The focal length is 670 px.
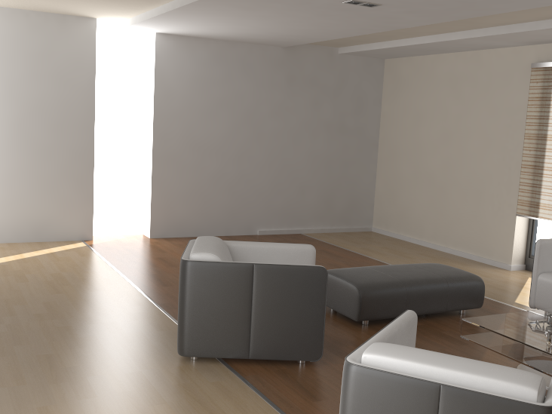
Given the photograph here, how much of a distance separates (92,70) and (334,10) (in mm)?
3272

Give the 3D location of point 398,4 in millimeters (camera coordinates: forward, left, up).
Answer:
(5369, -982, 1624)

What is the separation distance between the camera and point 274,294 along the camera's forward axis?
13.5 ft

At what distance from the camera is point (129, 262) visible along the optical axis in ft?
22.9

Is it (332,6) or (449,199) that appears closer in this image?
(332,6)

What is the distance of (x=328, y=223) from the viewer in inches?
377

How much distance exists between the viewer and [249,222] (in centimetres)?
899

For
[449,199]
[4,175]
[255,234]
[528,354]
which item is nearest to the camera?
[528,354]

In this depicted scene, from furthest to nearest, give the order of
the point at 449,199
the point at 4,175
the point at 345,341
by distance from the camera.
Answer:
the point at 449,199 → the point at 4,175 → the point at 345,341

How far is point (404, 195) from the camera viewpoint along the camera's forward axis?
30.4ft

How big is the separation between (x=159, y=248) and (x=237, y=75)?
8.17ft

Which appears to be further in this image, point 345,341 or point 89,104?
point 89,104

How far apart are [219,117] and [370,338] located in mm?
6202

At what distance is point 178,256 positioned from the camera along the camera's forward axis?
290 inches

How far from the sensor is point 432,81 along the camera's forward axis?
875 centimetres

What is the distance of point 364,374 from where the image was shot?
7.90 ft

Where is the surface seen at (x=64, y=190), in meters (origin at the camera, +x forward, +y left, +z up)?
(7.83, 2.47, 0.19)

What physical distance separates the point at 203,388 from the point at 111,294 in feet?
7.05

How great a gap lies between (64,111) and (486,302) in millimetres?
5036

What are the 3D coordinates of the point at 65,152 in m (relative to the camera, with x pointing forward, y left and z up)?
(7.78, 2.43, 0.63)

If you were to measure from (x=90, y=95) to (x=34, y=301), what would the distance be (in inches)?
127

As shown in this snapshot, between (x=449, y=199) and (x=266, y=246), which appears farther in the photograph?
(x=449, y=199)

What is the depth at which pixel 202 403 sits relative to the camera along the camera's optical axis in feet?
11.8
